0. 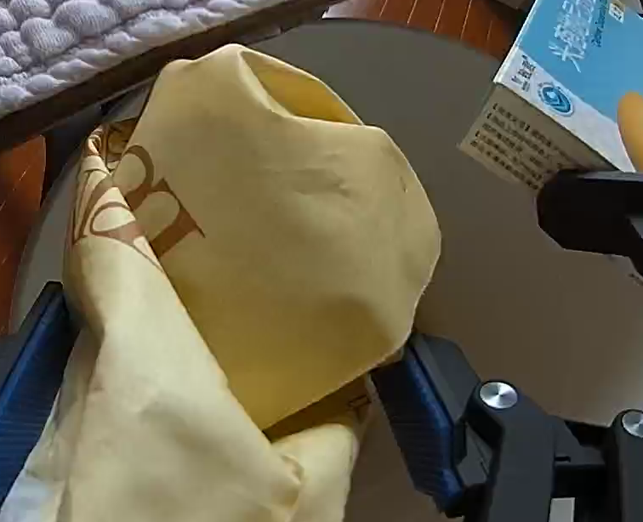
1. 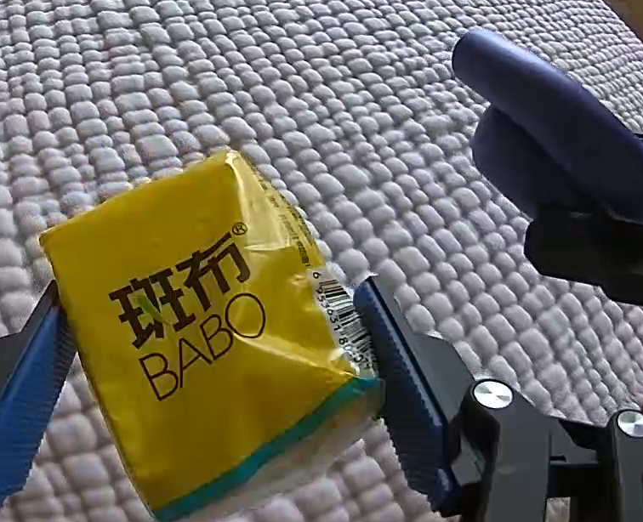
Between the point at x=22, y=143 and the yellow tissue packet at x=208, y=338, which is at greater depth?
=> the point at x=22, y=143
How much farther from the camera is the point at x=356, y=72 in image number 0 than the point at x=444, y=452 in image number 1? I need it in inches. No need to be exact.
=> 6 inches
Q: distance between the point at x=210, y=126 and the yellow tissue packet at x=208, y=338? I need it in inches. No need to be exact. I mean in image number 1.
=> 5 inches
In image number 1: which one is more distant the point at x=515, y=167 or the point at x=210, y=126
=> the point at x=210, y=126
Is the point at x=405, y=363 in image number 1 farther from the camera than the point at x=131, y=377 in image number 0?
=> yes
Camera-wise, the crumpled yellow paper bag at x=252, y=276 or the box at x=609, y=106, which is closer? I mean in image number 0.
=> the crumpled yellow paper bag
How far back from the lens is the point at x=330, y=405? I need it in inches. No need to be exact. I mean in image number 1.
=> 4 inches
